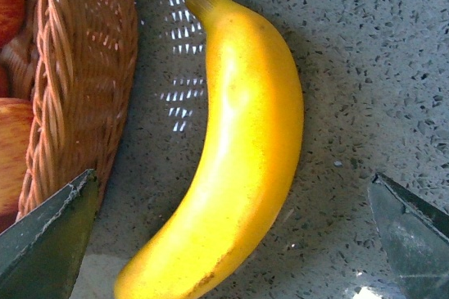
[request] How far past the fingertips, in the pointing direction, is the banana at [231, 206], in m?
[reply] 0.015 metres.
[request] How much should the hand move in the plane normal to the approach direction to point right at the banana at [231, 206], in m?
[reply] Right 0.002 metres, down 0.027 metres.
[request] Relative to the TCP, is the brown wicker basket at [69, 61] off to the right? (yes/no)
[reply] No.
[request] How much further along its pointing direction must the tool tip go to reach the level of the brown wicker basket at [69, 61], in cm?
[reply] 4.8 centimetres.
